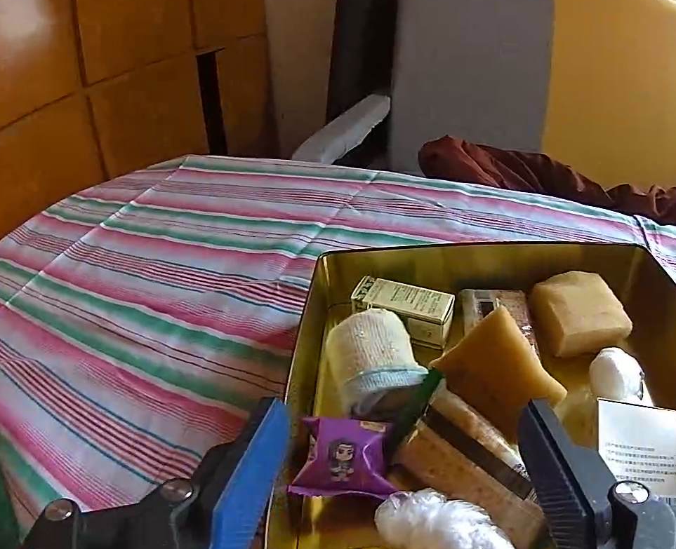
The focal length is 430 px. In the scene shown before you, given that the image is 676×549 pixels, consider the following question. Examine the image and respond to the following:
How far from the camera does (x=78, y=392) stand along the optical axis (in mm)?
291

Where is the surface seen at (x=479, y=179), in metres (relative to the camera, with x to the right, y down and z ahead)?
(0.186, -0.129, 0.544)

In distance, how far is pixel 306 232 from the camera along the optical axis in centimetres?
45.1

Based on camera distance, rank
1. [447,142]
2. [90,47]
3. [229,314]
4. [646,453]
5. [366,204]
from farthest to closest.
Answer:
[90,47] → [447,142] → [366,204] → [229,314] → [646,453]

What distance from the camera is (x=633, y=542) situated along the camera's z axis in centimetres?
4.9

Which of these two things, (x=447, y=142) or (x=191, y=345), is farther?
(x=447, y=142)

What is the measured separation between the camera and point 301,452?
0.215 meters

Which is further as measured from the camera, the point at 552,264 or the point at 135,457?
the point at 552,264

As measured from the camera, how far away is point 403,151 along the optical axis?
102.9 centimetres

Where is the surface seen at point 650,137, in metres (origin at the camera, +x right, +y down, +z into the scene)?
(0.700, -0.327, 0.759)

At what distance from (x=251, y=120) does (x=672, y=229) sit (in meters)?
1.179

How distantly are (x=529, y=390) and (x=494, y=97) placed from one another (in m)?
0.871

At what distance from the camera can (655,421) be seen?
0.507ft

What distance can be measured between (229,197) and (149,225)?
0.112 meters

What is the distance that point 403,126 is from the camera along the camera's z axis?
1.004m

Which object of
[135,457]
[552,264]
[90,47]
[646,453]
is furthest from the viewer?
[90,47]

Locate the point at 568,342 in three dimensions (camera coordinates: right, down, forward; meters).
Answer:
(0.153, 0.045, 0.255)

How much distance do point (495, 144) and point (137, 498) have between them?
968 millimetres

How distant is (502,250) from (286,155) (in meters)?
1.276

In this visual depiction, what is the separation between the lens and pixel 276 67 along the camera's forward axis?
1.329m

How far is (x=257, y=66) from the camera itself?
1246mm

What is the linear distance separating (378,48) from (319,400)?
100.8 centimetres

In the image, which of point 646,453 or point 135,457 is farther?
point 135,457
